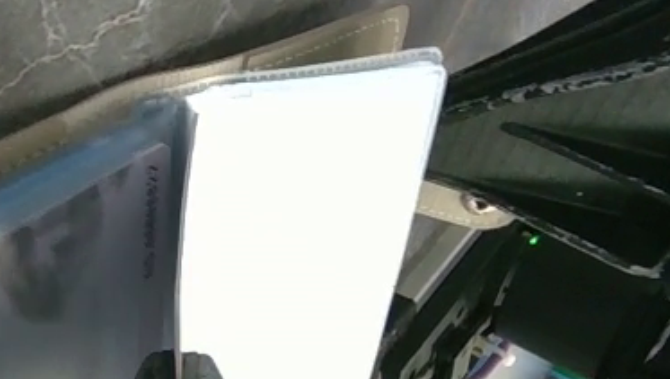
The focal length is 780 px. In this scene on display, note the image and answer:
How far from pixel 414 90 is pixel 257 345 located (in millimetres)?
69

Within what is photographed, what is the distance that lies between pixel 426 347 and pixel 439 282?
0.095ft

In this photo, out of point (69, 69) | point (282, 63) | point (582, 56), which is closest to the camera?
point (69, 69)

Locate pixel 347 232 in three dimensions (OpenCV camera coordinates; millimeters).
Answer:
(2, 10, 181)

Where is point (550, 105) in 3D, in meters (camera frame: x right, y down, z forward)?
(0.050, -0.020, 0.203)

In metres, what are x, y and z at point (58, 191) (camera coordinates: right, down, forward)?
(-0.045, 0.000, 0.122)

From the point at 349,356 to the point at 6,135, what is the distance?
0.379ft

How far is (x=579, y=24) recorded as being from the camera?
0.20 meters

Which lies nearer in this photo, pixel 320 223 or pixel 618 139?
pixel 320 223

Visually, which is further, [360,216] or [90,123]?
[360,216]

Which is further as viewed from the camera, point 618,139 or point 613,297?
point 613,297

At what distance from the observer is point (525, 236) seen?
1.236ft

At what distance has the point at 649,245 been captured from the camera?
21.7 centimetres

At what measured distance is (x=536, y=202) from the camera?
222 millimetres

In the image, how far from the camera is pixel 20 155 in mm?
121

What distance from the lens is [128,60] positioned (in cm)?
13.6

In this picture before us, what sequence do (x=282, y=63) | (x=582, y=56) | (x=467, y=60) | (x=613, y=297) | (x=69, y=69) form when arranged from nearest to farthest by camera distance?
(x=69, y=69)
(x=282, y=63)
(x=582, y=56)
(x=467, y=60)
(x=613, y=297)

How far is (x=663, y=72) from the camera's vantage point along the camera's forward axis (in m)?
0.19

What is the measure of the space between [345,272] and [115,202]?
69mm

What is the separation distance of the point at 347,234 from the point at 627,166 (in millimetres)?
75

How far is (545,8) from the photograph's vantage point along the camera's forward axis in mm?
316

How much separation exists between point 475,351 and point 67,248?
29.5 centimetres

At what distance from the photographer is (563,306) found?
1.185 ft
